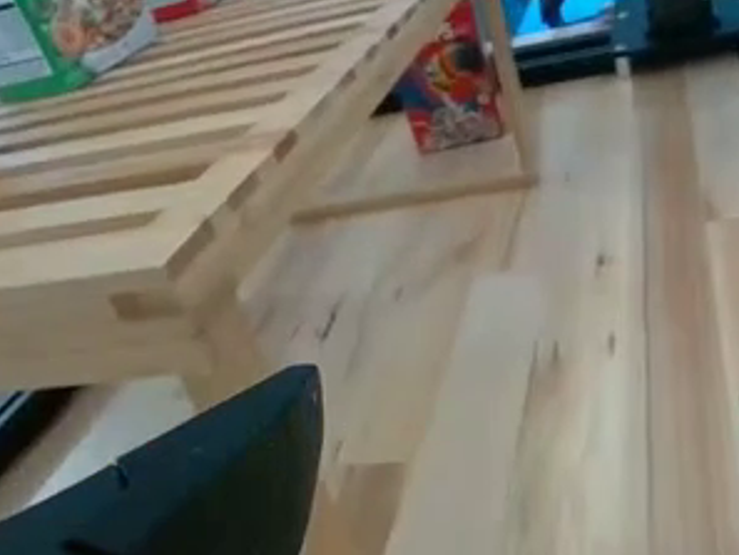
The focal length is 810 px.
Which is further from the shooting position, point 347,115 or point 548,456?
point 548,456

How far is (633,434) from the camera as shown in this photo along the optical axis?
323mm

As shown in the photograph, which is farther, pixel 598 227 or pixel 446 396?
pixel 598 227

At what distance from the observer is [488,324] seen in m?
0.426

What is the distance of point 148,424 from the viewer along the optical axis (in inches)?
17.50

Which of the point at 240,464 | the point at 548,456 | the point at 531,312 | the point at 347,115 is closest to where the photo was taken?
the point at 240,464

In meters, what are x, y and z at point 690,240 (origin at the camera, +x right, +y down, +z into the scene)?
(0.180, -0.021, 0.433)

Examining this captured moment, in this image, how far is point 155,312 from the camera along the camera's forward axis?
7.04 inches

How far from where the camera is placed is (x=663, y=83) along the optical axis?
0.657 meters

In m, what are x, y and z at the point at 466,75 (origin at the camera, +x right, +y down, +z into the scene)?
(0.077, -0.158, 0.623)

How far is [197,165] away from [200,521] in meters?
0.158

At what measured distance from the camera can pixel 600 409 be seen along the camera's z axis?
34.3 centimetres

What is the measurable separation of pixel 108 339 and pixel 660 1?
0.476 m

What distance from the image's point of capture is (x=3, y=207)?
239 millimetres

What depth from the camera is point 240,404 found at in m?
0.095

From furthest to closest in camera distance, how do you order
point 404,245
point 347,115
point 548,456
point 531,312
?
point 404,245 > point 531,312 > point 548,456 > point 347,115

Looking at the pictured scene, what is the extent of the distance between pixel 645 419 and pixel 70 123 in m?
0.253

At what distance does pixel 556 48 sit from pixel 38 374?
0.664 metres

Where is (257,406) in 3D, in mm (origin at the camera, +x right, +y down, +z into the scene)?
(-12, 15, 94)

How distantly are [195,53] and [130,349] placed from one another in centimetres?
21.5

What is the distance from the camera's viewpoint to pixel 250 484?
85 millimetres

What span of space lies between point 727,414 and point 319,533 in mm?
185
